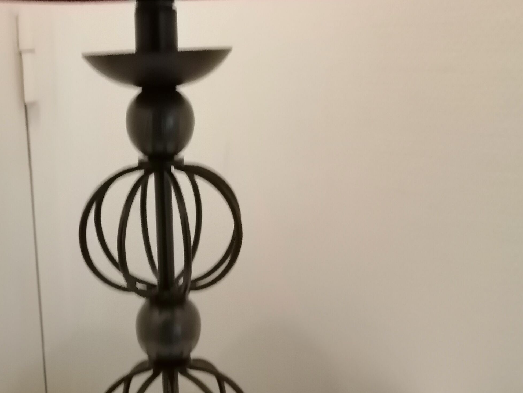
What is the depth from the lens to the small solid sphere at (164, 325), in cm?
45.1
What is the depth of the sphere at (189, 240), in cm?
43.7
